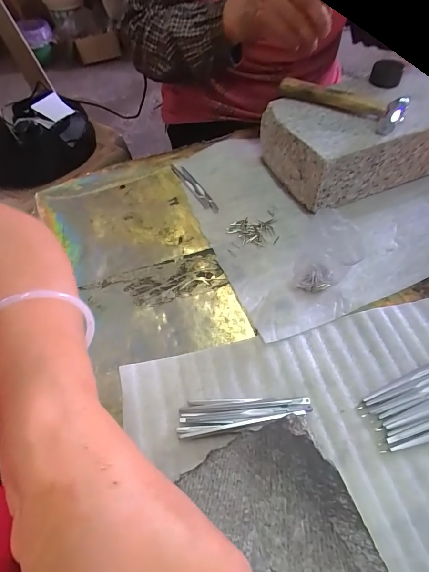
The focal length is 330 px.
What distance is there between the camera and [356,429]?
0.27 m

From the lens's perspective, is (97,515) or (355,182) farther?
(355,182)

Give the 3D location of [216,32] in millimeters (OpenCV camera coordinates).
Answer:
(3, -334, 436)

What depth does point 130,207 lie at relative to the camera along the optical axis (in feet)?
1.44

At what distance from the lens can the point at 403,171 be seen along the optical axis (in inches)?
16.43

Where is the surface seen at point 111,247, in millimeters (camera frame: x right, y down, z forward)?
(-123, -46, 397)

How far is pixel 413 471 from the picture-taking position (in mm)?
249

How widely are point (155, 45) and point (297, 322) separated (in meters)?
0.48

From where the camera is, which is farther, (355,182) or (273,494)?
(355,182)

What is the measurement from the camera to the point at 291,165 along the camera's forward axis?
0.41 m

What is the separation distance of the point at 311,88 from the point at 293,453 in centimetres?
41.3

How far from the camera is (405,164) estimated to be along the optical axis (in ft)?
1.34

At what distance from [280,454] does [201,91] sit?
0.62 meters

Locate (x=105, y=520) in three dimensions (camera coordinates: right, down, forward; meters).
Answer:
(-0.033, 0.072, 0.101)

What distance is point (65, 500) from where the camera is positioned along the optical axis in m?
0.10

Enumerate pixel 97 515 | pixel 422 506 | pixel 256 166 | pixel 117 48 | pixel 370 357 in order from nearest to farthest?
pixel 97 515 → pixel 422 506 → pixel 370 357 → pixel 256 166 → pixel 117 48

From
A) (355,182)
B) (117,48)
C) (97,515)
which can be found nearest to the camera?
(97,515)

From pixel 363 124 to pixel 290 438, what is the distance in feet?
1.16

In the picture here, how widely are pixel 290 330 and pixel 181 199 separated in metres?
0.23

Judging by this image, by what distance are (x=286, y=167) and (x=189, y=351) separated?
260 mm

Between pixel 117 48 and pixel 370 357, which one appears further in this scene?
pixel 117 48

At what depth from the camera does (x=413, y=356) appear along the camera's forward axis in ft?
0.98

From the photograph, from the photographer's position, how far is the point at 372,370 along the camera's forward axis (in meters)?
0.30
